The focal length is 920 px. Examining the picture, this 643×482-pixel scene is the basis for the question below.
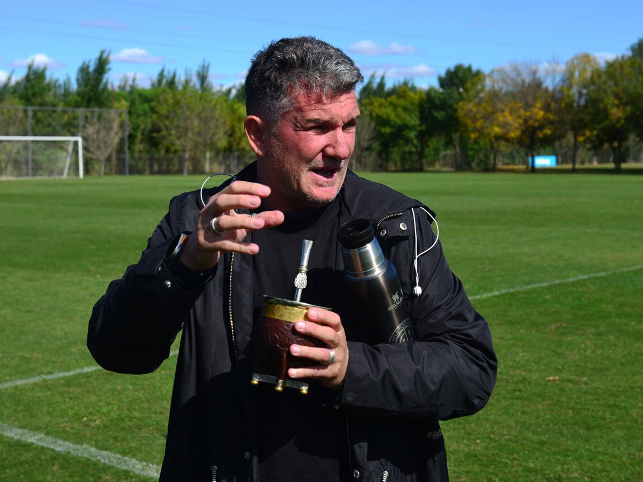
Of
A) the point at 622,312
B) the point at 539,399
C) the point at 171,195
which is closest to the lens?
the point at 539,399

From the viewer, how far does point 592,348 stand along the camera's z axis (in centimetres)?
744

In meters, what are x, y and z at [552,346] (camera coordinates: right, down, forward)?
(1.90, 0.87, 7.51)

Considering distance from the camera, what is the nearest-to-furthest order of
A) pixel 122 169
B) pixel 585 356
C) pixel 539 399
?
pixel 539 399, pixel 585 356, pixel 122 169

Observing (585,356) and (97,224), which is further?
(97,224)

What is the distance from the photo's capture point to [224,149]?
251 feet

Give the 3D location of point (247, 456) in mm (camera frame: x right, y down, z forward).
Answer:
(-191, 553, 2359)

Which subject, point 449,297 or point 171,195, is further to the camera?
point 171,195

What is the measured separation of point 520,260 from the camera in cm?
1293

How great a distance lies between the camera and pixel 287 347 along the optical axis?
1.99m

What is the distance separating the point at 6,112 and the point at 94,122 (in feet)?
20.5

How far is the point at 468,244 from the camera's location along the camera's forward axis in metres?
15.0

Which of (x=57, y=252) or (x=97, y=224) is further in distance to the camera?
(x=97, y=224)

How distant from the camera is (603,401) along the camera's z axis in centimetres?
601

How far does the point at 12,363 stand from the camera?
7.13m

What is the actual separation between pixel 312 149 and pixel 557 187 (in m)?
36.6

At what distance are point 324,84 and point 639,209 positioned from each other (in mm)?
22038

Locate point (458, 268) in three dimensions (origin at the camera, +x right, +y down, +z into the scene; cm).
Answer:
(181, 37, 1207)

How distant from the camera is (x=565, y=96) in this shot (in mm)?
72702

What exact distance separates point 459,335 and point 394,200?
406 millimetres

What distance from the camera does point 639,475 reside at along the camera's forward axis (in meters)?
4.74

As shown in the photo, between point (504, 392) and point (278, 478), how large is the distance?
4093 millimetres

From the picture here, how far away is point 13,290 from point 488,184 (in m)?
32.4
